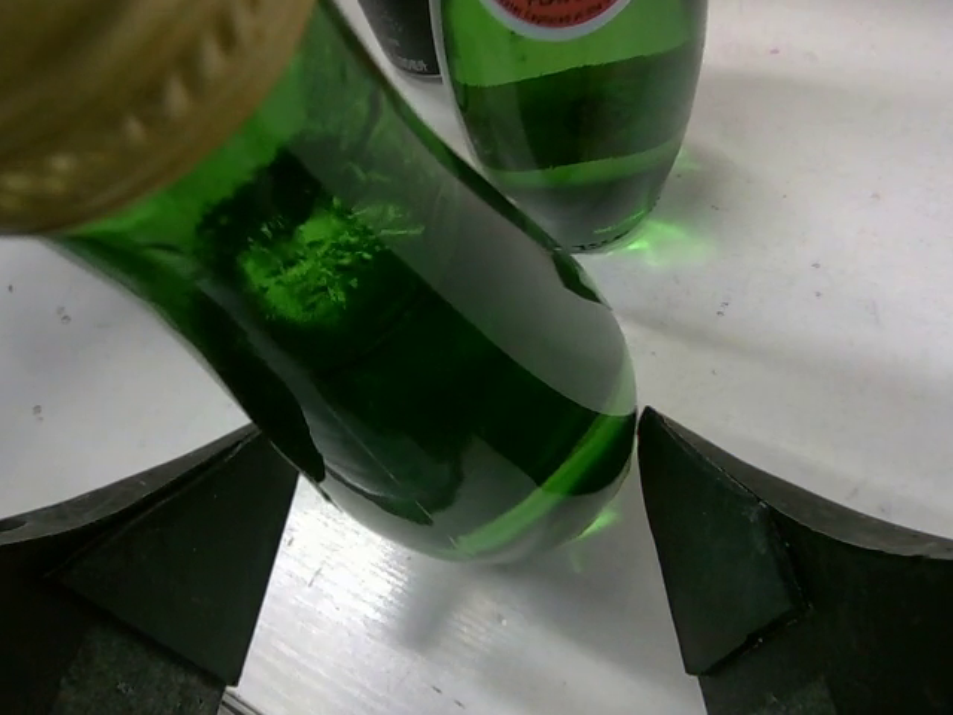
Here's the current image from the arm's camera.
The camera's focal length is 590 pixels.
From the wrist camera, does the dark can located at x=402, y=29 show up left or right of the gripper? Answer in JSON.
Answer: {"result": "left"}
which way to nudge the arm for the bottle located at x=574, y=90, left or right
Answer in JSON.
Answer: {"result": "right"}
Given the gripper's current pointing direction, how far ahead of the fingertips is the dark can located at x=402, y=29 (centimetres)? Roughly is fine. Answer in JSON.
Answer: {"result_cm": 15}
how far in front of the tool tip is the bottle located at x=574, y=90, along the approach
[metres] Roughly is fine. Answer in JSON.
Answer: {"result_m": 0.05}
